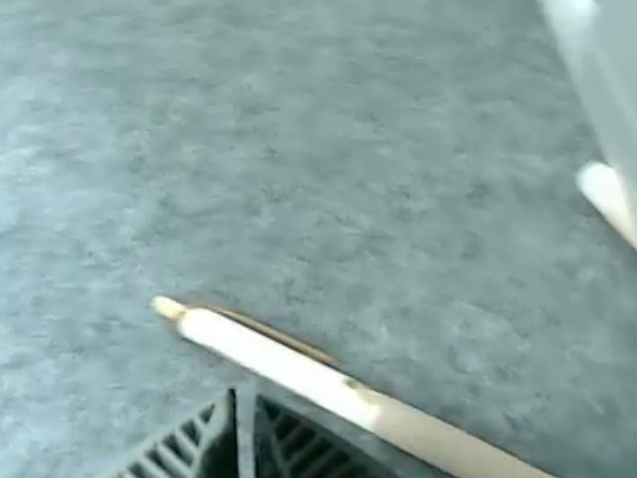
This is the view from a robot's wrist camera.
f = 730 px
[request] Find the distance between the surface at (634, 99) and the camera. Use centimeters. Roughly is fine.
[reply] 21 centimeters
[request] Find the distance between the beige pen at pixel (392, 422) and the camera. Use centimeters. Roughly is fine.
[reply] 17 centimeters
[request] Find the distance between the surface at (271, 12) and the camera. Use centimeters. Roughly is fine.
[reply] 26 centimeters
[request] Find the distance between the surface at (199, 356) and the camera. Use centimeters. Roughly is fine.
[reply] 20 centimeters
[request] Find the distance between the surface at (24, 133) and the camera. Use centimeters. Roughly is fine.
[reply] 25 centimeters
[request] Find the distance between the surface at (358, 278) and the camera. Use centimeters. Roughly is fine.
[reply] 20 centimeters
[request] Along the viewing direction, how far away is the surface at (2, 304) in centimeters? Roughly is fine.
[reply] 22 centimeters
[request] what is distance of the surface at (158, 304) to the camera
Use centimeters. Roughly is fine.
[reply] 20 centimeters
